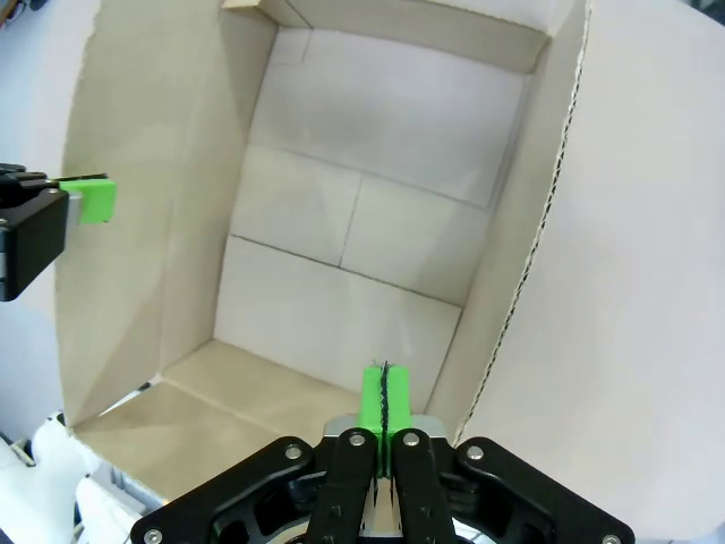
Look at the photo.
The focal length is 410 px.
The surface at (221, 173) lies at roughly 36.0 centimetres from the camera.
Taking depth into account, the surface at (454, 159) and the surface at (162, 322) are 29.8 centimetres apart.
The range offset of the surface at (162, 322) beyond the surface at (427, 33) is 4.6 centimetres.
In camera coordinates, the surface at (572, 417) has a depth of 36.9 centimetres.
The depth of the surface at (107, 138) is 21.2 centimetres.
